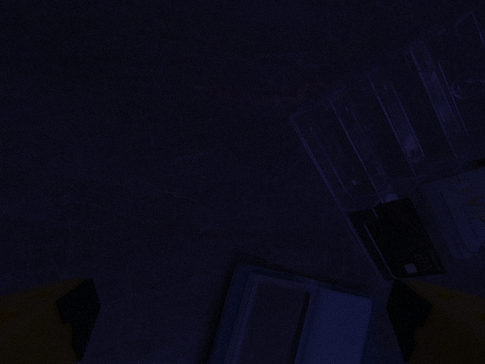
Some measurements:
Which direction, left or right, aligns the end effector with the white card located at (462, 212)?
Right

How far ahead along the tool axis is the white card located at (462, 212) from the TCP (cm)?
~14.9cm

